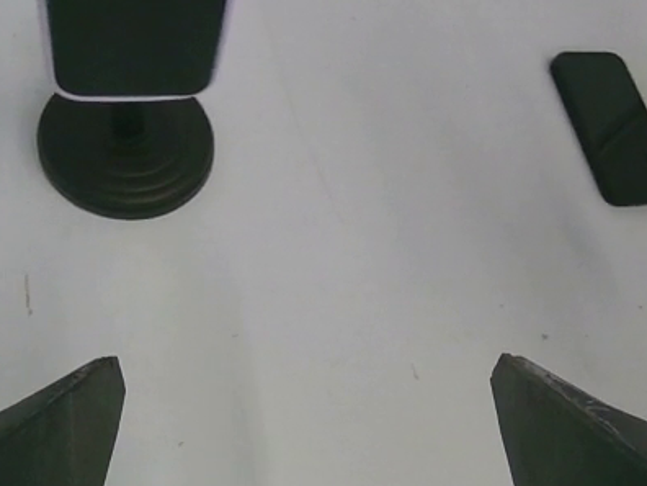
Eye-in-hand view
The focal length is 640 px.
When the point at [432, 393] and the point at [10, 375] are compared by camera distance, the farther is the point at [432, 393].
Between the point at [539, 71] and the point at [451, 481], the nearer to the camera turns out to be the point at [451, 481].
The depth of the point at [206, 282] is 40.2 cm.
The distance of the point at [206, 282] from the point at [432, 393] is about 16.1 cm.
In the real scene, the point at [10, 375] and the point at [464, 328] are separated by 28.5 cm, point to point.
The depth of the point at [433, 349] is 42.3 cm.
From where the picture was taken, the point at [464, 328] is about 43.6 cm away.
